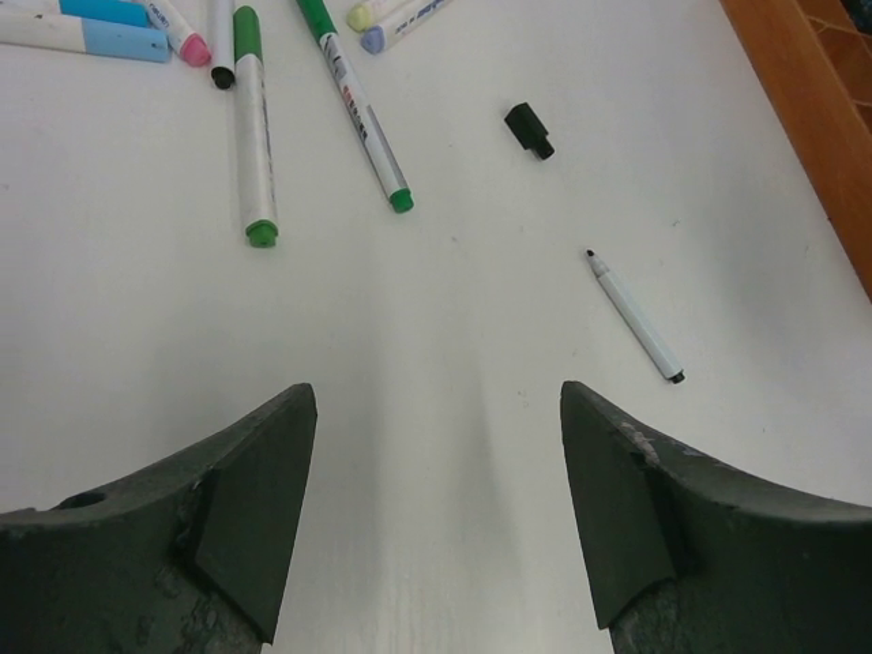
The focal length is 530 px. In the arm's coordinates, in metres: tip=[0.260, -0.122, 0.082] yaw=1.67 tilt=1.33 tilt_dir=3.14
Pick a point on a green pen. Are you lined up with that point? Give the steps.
Green pen: pixel (398, 191)
Spot straight below the gripper: (364, 444)
Error right in the picture: about 0.005 m
Error up in the picture: about 0.115 m
Picture right, in the arm's axes = (cos(yaw), sin(yaw)) = (cos(1.67), sin(1.67)) = (-0.099, 0.995)
Picture up, in the arm's axes = (-sin(yaw), cos(yaw)) = (-0.995, -0.099)
Move = error right * picture right + error up * picture up = 0.005 * (-0.099, 0.995) + 0.115 * (-0.995, -0.099) = (-0.115, -0.006) m
Target = tip + move = (0.260, -0.122) + (-0.115, -0.006) = (0.145, -0.128) m
Distance to move = sqrt((-0.115)^2 + (-0.006)^2) = 0.115 m
Lined up (within 0.02 m)? 0.115 >= 0.02, so no
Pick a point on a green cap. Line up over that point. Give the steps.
Green cap: pixel (247, 26)
Spot straight below the gripper: (364, 444)
Error right in the picture: about -0.072 m
Error up in the picture: about 0.182 m
Picture right, in the arm's axes = (cos(yaw), sin(yaw)) = (cos(1.67), sin(1.67)) = (-0.099, 0.995)
Picture up, in the arm's axes = (-sin(yaw), cos(yaw)) = (-0.995, -0.099)
Move = error right * picture right + error up * picture up = -0.072 * (-0.099, 0.995) + 0.182 * (-0.995, -0.099) = (-0.174, -0.090) m
Target = tip + move = (0.260, -0.122) + (-0.174, -0.090) = (0.086, -0.212) m
Distance to move = sqrt((-0.174)^2 + (-0.090)^2) = 0.196 m
Lined up to begin with (within 0.02 m)? 0.196 >= 0.02, so no
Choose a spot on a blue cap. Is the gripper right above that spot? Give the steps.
Blue cap: pixel (106, 40)
Spot straight below the gripper: (364, 444)
Error right in the picture: about -0.122 m
Error up in the picture: about 0.150 m
Picture right, in the arm's axes = (cos(yaw), sin(yaw)) = (cos(1.67), sin(1.67)) = (-0.099, 0.995)
Picture up, in the arm's axes = (-sin(yaw), cos(yaw)) = (-0.995, -0.099)
Move = error right * picture right + error up * picture up = -0.122 * (-0.099, 0.995) + 0.150 * (-0.995, -0.099) = (-0.137, -0.136) m
Target = tip + move = (0.260, -0.122) + (-0.137, -0.136) = (0.123, -0.258) m
Distance to move = sqrt((-0.137)^2 + (-0.136)^2) = 0.193 m
Lined up (within 0.02 m)? 0.193 >= 0.02, so no
